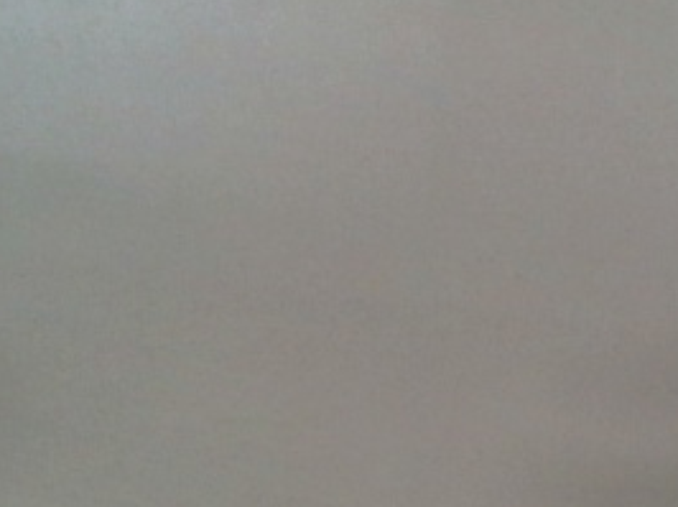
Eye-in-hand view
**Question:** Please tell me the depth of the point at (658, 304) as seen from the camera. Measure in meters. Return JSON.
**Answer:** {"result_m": 0.568}

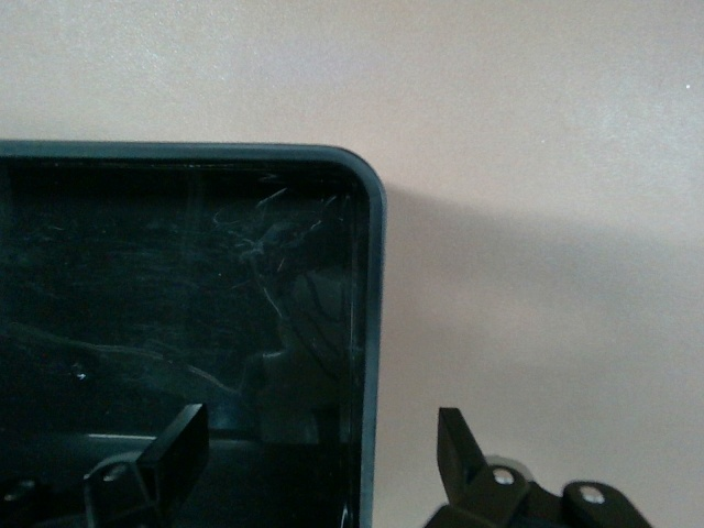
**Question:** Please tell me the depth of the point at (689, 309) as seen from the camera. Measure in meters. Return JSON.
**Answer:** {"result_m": 0.214}

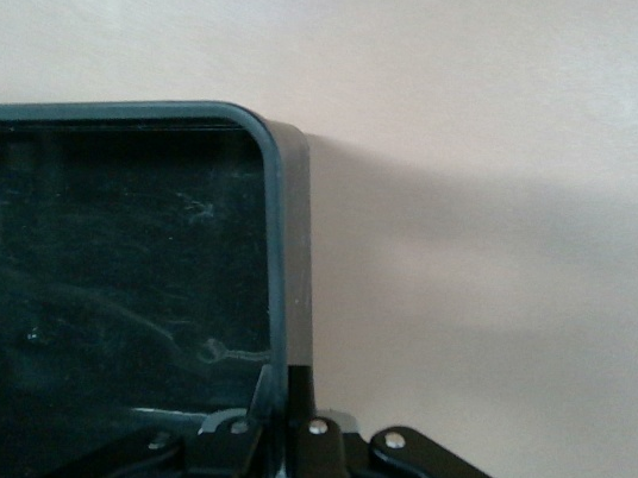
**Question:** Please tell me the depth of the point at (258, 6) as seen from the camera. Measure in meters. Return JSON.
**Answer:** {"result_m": 0.206}

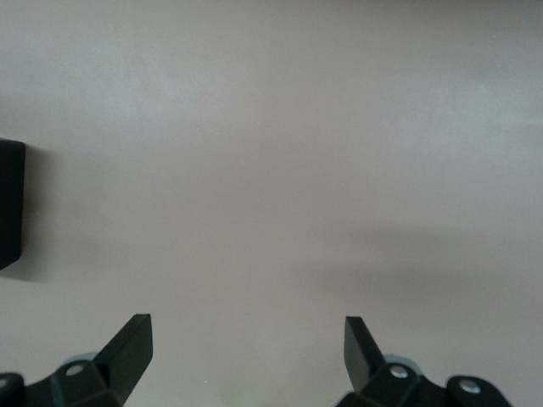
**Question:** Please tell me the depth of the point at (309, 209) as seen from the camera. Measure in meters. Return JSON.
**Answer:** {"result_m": 0.587}

